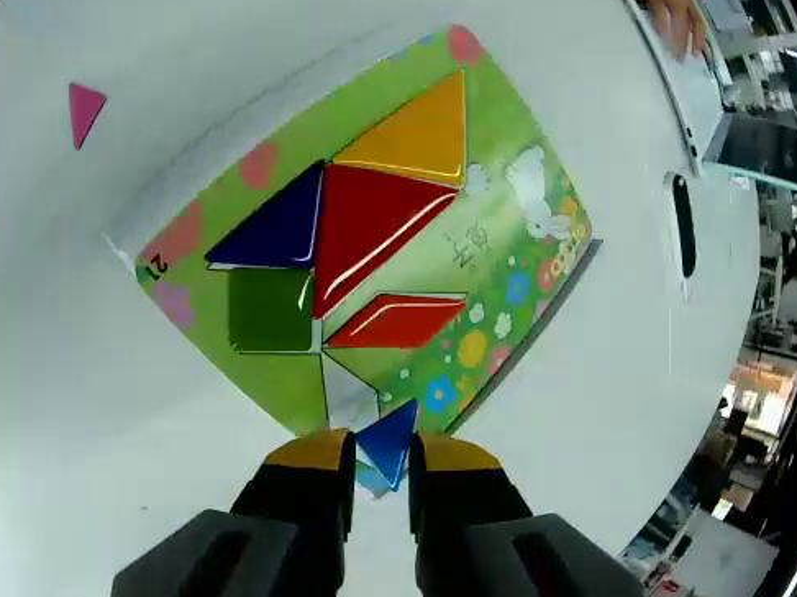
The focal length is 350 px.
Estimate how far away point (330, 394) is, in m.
0.145
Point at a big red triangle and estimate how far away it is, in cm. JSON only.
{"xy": [371, 212], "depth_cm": 14.4}
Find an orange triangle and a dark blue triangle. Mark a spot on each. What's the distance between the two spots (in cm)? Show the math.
Orange triangle: at (418, 145), depth ≈ 14.9 cm
Dark blue triangle: at (273, 236), depth ≈ 13.0 cm
Gap in the image plane ≈ 7.4 cm
Depth gap = 14.9 − 13.0 = 1.9 cm
Total distance = √(gap in the image plane² + depth gap²) = √(7.4² + 1.9²) = 7.6 cm
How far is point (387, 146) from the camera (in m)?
0.144
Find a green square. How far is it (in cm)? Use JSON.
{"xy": [269, 300], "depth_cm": 13.2}
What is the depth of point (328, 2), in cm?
15.0
